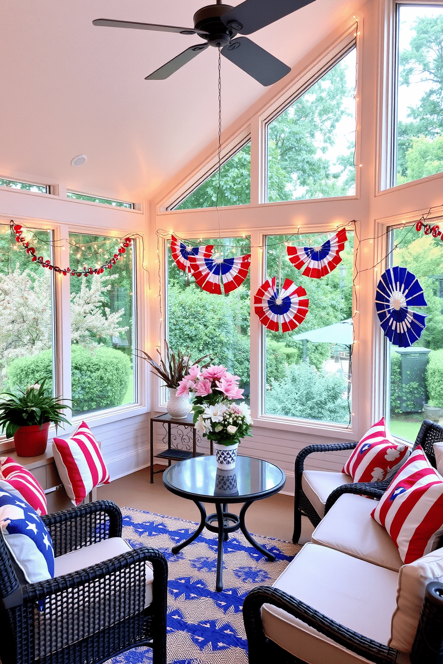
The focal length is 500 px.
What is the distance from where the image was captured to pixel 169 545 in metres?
3.38

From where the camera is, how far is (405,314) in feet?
11.5

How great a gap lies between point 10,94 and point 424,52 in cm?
277

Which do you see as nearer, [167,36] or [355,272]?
[167,36]

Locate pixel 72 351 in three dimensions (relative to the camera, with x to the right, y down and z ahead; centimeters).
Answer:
(-129, 17, 429)

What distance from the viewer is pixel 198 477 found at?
3.10 m

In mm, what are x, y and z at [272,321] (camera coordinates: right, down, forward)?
(445, -96, 4367)

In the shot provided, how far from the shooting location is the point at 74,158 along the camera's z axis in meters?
3.93

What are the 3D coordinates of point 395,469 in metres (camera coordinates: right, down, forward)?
(1.02, 0.80, 2.92)

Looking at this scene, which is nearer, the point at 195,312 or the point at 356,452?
the point at 356,452

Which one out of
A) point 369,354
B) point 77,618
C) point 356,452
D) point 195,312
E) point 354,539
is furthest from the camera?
point 195,312

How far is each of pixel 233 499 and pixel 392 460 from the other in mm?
974

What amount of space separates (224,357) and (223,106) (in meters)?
2.23

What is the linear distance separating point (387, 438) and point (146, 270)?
291 cm

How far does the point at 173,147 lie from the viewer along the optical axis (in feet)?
14.6

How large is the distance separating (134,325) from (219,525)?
2490 millimetres

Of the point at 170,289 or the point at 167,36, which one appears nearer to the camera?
the point at 167,36

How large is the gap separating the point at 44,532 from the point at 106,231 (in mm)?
3110

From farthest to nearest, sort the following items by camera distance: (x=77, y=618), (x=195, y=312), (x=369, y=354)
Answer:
(x=195, y=312) > (x=369, y=354) > (x=77, y=618)

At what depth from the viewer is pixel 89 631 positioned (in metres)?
1.92

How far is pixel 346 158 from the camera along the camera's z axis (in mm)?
4086

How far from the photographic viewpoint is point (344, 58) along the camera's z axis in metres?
4.09

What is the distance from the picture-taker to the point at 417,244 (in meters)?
3.51
